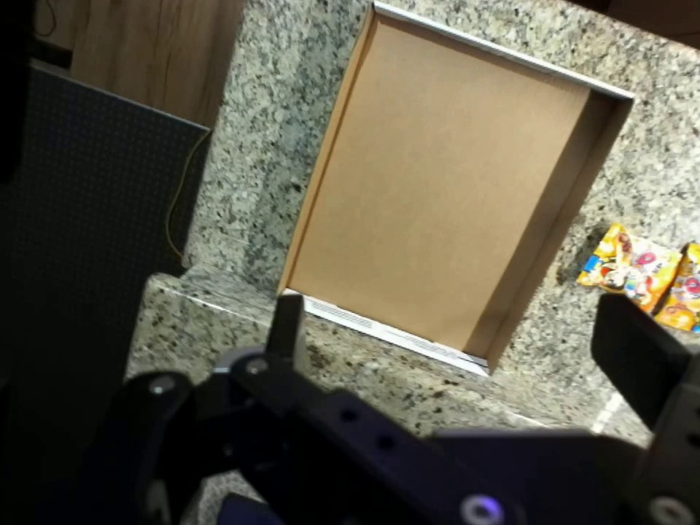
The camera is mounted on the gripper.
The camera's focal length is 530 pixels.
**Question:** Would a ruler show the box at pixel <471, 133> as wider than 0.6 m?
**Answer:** no

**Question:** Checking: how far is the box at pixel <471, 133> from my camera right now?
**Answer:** 67.7 cm

